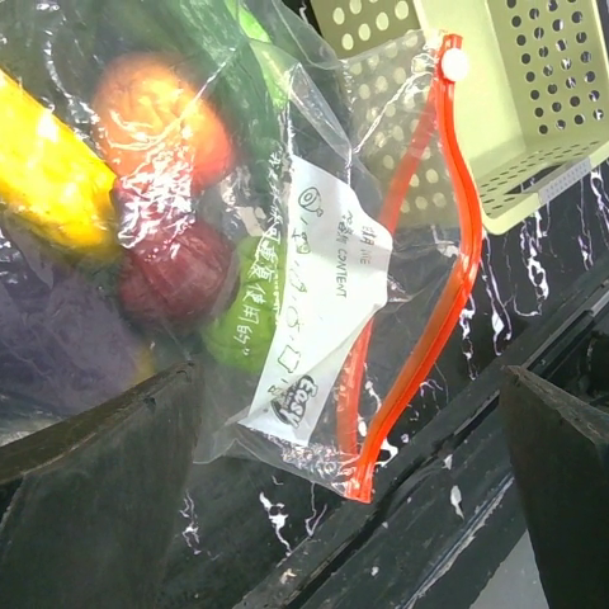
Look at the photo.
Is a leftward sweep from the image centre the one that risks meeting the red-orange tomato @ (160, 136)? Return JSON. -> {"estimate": "yes"}
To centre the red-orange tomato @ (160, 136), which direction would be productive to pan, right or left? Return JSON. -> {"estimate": "left"}
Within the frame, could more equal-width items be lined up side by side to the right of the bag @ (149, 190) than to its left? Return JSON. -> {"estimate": "yes"}
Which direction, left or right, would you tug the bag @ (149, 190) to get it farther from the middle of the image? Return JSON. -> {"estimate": "left"}
